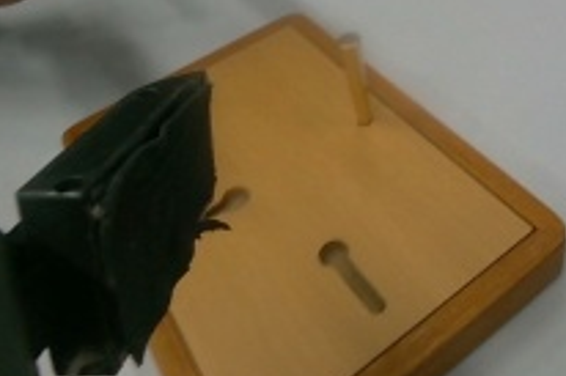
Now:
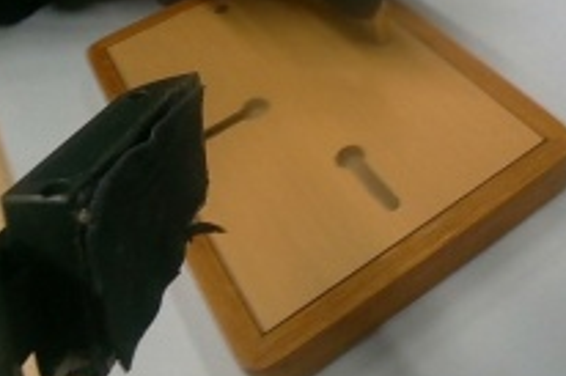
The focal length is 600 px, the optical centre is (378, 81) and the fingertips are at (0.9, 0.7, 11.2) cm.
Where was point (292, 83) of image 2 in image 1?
[273, 171]
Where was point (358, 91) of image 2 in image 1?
[340, 179]
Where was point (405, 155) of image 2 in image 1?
[390, 250]
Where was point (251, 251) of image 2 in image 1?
[231, 365]
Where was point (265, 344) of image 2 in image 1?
out of view
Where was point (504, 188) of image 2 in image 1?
[494, 284]
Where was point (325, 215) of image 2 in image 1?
[308, 321]
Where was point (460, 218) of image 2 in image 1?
[449, 320]
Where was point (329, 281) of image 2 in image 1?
out of view
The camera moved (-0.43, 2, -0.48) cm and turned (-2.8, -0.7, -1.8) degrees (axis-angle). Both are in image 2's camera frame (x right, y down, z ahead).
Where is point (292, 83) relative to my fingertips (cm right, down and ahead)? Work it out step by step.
Same point in image 1: (273, 171)
Lens distortion: small
With the camera's turn undone = (273, 171) rotated by (2.8, 0.7, 1.8) degrees = (279, 138)
Shift in y = 138 − 83 = 55 px
Pixels from centre = 138 − 81 = 57 px
Depth = (focal length × move down − pixels from centre × move ahead) / shift = (600 × 2 − 57 × (-0.48)) / 55 = (1200 − (-27.36)) / 55 = 1227.36 / 55 = 22.3 cm
Right of the camera = (x − centre x) × depth / focal length = (292 − 378) × 22.3 / 600 = -3.2 cm
Down from the camera = (y − centre y) × depth / focal length = (83 − 81) × 22.3 / 600 = 0.1 cm
From the fingertips = (right, down, depth) − fingertips = (-3.2, 0.1, 22.3) − (0.9, 0.7, 11.2) = (-4.1, -0.6, 11.1) cm
Is that point where the fingertips would close? no
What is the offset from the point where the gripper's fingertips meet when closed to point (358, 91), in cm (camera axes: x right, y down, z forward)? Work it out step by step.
Same point in image 1: (340, 179)
Lens distortion: small
With the camera's turn undone = (340, 179) rotated by (2.8, 0.7, 1.8) degrees = (345, 148)
Shift in y = 148 − 91 = 57 px
Pixels from centre = 148 − 81 = 67 px
Depth = (focal length × move down − pixels from centre × move ahead) / shift = (600 × 2 − 67 × (-0.48)) / 57 = (1200 − (-32.16)) / 57 = 1232.16 / 57 = 21.6 cm
Right of the camera = (x − centre x) × depth / focal length = (358 − 378) × 21.6 / 600 = -0.7 cm
Down from the camera = (y − centre y) × depth / focal length = (91 − 81) × 21.6 / 600 = 0.4 cm
From the fingertips = (right, down, depth) − fingertips = (-0.7, 0.4, 21.6) − (0.9, 0.7, 11.2) = (-1.6, -0.3, 10.4) cm
Is that point where the fingertips would close? no
